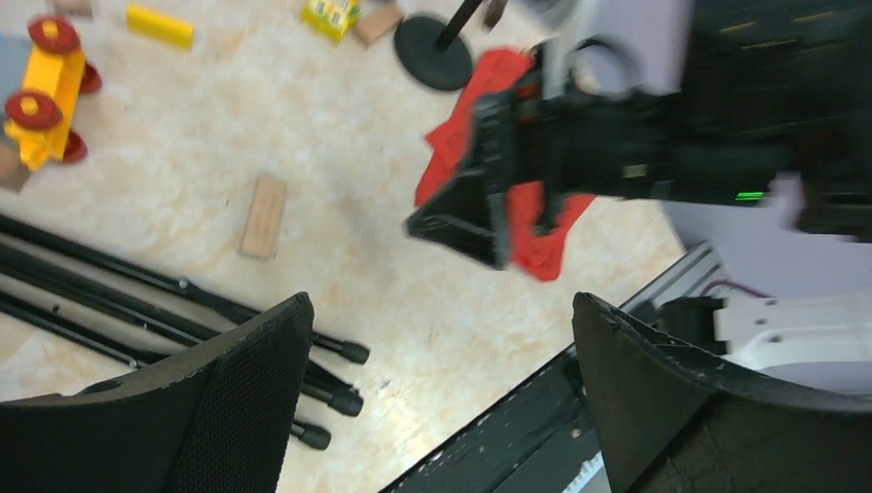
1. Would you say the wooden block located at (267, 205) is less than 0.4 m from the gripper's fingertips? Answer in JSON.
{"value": true}
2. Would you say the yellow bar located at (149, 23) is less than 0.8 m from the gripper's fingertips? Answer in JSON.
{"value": true}
